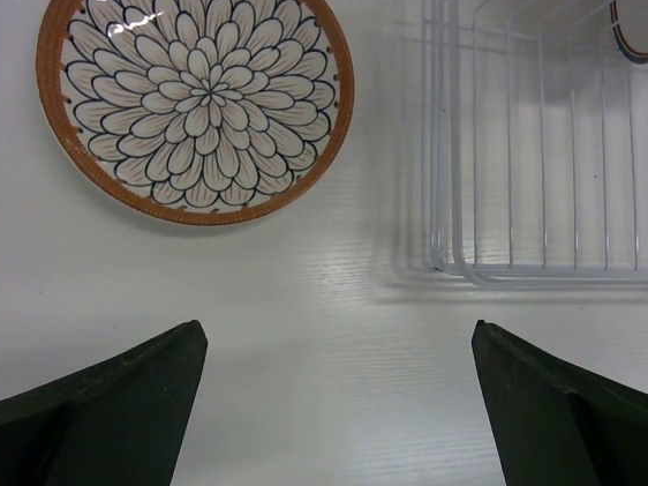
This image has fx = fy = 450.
depth from camera for the flat plate @ 195,105
Report lengths in cm. -> 32.4 cm.
Is the dish rack @ 584,273 on the left or right of the gripper as seen in the photo? -> Right.
If you want to line up with the flat plate @ 195,105, is it a left or a right move? -> Left.
Is the dish rack @ 584,273 beyond where the jaws end up after a 7 cm advance along their pointing direction? -> Yep.
